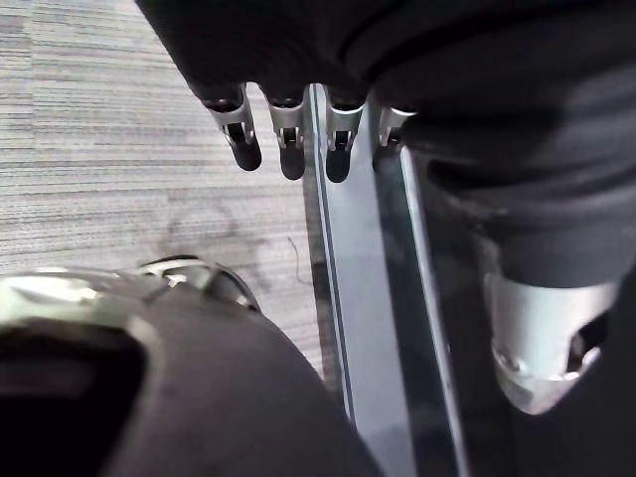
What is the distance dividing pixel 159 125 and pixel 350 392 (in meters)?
0.593

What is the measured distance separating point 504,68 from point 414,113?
2.3cm

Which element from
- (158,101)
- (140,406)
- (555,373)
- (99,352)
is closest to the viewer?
(555,373)

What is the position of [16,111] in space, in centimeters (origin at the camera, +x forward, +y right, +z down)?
(50.2, -52.2, -23.0)

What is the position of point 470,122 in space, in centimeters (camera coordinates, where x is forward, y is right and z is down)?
(6.1, 2.9, -2.5)

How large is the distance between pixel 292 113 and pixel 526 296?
0.107m

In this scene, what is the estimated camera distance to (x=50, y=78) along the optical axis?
0.525 m

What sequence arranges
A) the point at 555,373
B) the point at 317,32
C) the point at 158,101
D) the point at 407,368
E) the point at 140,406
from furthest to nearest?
the point at 158,101, the point at 407,368, the point at 140,406, the point at 555,373, the point at 317,32

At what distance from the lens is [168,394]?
0.381ft

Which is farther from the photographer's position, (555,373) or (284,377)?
(284,377)

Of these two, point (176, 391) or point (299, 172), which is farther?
point (299, 172)

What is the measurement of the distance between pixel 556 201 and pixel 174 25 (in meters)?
0.090

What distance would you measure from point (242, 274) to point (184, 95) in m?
0.369

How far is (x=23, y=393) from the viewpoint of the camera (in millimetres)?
126

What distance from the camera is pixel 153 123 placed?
571 millimetres

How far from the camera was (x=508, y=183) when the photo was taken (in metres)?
0.064

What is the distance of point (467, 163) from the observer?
0.068 meters

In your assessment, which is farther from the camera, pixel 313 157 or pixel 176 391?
pixel 313 157

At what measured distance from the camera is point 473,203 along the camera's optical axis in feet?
0.239

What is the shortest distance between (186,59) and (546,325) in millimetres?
117

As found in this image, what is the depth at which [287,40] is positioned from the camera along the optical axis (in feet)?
0.226

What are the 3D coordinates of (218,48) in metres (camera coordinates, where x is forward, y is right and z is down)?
(0.073, -0.026, -0.048)

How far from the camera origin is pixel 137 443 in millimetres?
98
